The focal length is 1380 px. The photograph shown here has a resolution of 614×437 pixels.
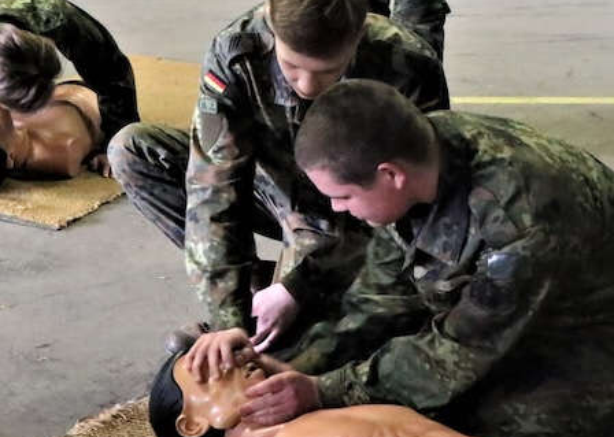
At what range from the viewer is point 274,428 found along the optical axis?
101 inches

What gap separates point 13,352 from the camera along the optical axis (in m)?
3.24

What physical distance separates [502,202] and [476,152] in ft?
0.36

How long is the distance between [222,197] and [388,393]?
0.64 m

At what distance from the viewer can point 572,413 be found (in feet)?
8.40

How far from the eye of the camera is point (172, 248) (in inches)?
154

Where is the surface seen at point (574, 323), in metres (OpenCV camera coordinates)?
(0.49, 0.19, 2.51)

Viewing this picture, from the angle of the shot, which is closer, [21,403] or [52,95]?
[21,403]

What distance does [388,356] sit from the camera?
253cm

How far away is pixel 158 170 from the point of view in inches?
132

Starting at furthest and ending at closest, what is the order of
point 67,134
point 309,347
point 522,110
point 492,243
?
point 522,110, point 67,134, point 309,347, point 492,243

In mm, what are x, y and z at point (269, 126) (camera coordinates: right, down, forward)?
(-82, -199, 2995)

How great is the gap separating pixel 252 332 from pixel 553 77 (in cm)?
325

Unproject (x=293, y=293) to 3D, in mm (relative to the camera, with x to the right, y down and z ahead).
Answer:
(-28, 160, 2923)

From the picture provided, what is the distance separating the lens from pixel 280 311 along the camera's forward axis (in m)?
2.90

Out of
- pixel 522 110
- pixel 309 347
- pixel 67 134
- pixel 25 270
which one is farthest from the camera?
pixel 522 110

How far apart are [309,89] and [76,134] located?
1906 millimetres

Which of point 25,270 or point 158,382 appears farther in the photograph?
point 25,270

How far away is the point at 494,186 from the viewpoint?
7.68ft

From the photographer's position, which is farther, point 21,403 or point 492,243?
point 21,403

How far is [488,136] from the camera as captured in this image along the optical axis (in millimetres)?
2408

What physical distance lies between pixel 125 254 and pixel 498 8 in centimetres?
378

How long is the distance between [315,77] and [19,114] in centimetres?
195
